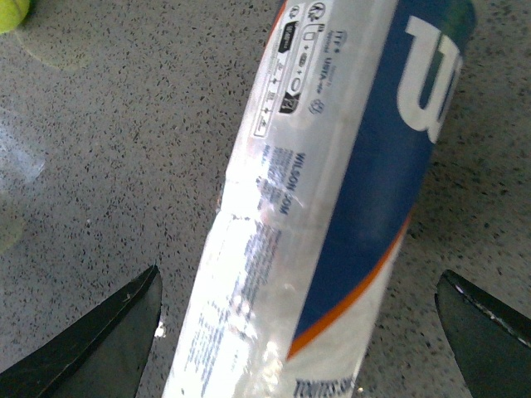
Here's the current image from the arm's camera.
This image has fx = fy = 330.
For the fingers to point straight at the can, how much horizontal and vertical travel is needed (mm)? 5 mm right and 5 mm down.
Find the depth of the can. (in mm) 99 mm.
